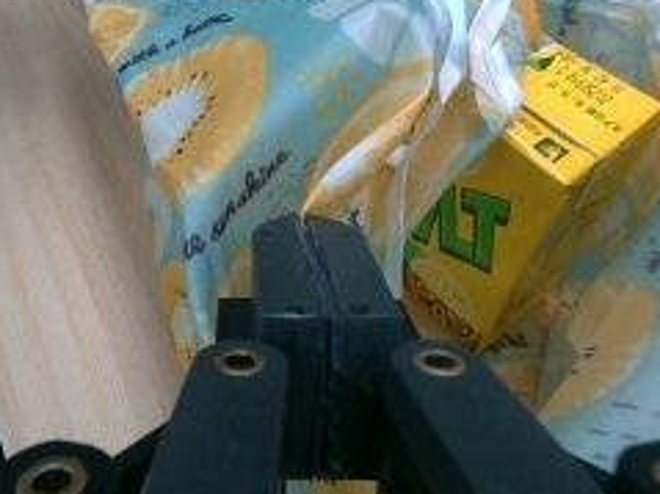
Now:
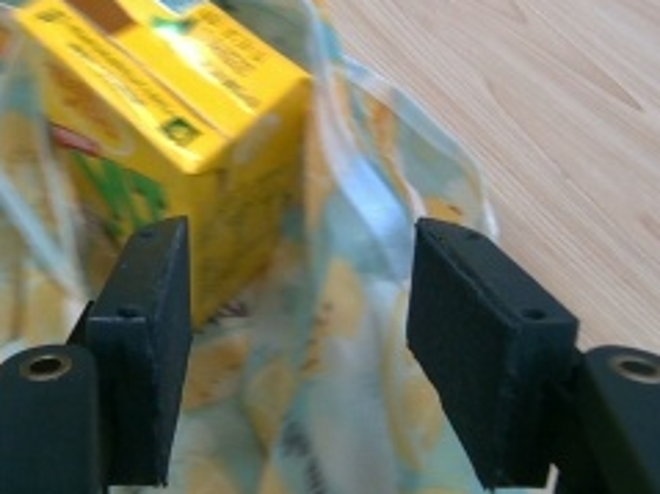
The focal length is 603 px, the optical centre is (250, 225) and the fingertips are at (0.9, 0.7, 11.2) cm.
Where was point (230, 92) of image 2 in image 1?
[593, 118]
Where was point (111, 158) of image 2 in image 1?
[452, 178]
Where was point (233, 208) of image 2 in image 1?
[558, 230]
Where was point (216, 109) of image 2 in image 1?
[583, 131]
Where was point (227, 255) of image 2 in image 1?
[535, 278]
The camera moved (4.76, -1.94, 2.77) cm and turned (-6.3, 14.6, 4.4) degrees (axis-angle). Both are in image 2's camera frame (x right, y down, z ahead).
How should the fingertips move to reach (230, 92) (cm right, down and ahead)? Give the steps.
Match in image 1: (593, 118)
Lens distortion: small
With the camera's turn undone = (593, 118) rotated by (6.3, -14.6, -4.4) degrees = (407, 43)
Disparity in x = 407 − 230 = 177 px
Pixels from centre = 407 − 250 = 157 px
Depth = (focal length × move right − pixels from centre × move ahead) / disparity = (603 × 4.76 − 157 × 2.77) / 177 = (2870.28 − 434.89) / 177 = 2435.39 / 177 = 13.8 cm
Right of the camera = (x − centre x) × depth / focal length = (230 − 250) × 13.8 / 603 = -0.5 cm
Down from the camera = (y − centre y) × depth / focal length = (92 − 225) × 13.8 / 603 = -3.0 cm
Offset = (right, down, depth) − fingertips = (-0.5, -3.0, 13.8) − (0.9, 0.7, 11.2) = (-1.4, -3.7, 2.6) cm
Between the fingers? no
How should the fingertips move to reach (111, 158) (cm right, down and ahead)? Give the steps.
Match in image 1: (452, 178)
Lens distortion: small
With the camera's turn undone = (452, 178) rotated by (6.3, -14.6, -4.4) degrees = (287, 105)
Disparity in x = 287 − 111 = 176 px
Pixels from centre = 287 − 250 = 37 px
Depth = (focal length × move right − pixels from centre × move ahead) / disparity = (603 × 4.76 − 37 × 2.77) / 176 = (2870.28 − 102.49) / 176 = 2767.79 / 176 = 15.7 cm
Right of the camera = (x − centre x) × depth / focal length = (111 − 250) × 15.7 / 603 = -3.6 cm
Down from the camera = (y − centre y) × depth / focal length = (158 − 225) × 15.7 / 603 = -1.7 cm
Offset = (right, down, depth) − fingertips = (-3.6, -1.7, 15.7) − (0.9, 0.7, 11.2) = (-4.5, -2.4, 4.5) cm
Between the fingers? no
